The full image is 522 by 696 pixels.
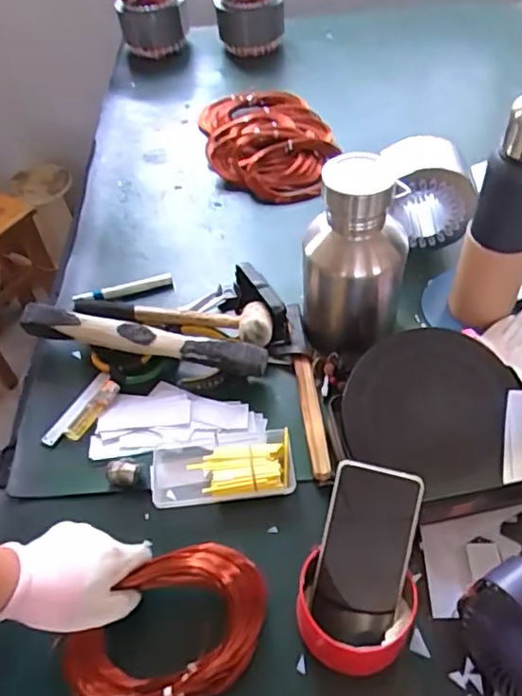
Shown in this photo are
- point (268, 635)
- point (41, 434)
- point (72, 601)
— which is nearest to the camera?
point (72, 601)

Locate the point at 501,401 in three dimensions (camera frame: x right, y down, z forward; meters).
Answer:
(0.262, 0.058, 0.648)

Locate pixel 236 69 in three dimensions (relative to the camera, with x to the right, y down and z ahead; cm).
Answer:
(-5.3, -61.6, 131.3)

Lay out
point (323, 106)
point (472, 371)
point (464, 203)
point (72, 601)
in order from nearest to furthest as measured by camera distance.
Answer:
point (72, 601) < point (472, 371) < point (464, 203) < point (323, 106)

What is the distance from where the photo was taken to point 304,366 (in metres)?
0.748

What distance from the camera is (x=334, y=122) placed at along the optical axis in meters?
1.479

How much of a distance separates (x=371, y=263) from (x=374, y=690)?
42.4 cm

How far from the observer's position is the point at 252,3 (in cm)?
121.2

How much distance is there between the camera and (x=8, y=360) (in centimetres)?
174.1

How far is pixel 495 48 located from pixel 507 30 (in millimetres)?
44

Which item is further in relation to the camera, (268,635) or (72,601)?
(268,635)

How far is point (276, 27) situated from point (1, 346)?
1.133 metres

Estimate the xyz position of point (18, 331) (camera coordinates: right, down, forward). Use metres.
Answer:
(-0.686, -0.047, 1.692)

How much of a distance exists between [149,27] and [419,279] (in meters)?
0.885

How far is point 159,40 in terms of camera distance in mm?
1332

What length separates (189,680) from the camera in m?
0.526

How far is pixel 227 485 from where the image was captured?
64.2cm

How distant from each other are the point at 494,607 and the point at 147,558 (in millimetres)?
319

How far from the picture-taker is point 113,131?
1129mm

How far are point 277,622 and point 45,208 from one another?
1527 millimetres

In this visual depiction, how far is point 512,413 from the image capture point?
0.629 metres

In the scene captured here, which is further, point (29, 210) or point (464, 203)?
point (29, 210)

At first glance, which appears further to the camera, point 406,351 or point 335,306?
point 335,306
